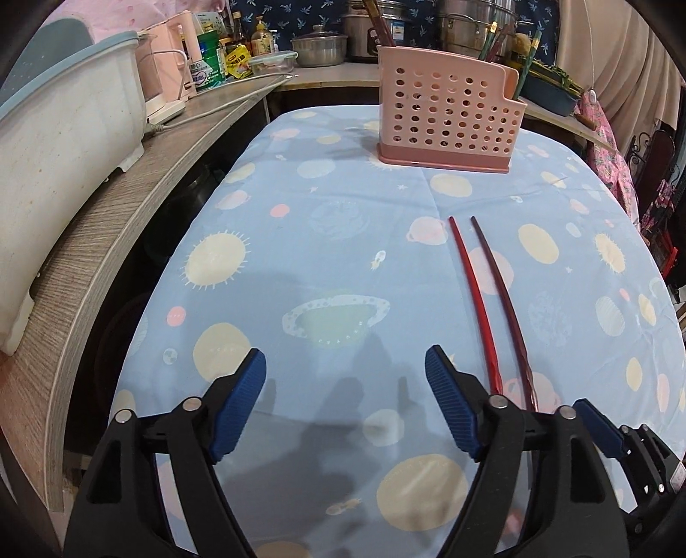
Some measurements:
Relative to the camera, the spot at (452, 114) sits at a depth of 9 inches.
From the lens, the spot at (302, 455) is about 5 inches away.
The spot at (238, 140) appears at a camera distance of 20 inches.
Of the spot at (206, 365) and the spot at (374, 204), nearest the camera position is the spot at (206, 365).
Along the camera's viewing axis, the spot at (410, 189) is 10 inches out.
